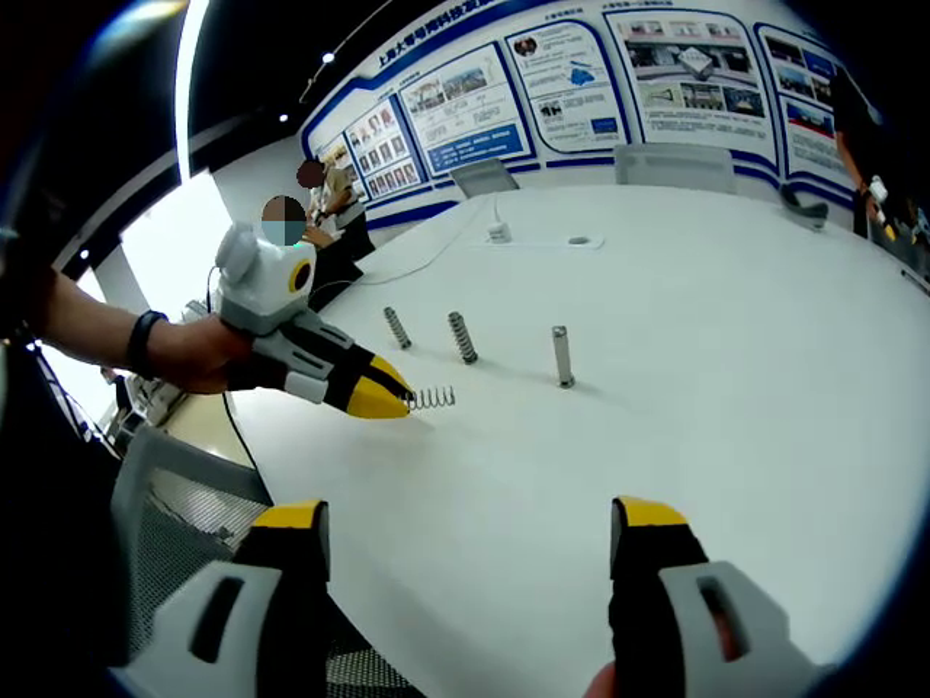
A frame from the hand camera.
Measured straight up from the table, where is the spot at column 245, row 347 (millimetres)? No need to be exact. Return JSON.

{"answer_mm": 144}

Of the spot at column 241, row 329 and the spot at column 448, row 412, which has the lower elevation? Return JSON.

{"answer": "spot at column 448, row 412"}

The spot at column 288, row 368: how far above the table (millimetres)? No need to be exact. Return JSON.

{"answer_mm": 118}

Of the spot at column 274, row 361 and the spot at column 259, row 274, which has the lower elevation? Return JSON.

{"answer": "spot at column 274, row 361"}

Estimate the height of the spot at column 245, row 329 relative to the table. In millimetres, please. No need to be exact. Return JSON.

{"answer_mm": 156}

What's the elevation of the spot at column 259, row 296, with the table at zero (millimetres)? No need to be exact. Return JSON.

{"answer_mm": 171}

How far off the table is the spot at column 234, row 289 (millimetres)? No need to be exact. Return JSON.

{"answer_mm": 185}

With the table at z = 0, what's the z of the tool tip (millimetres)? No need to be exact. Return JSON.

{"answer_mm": 75}

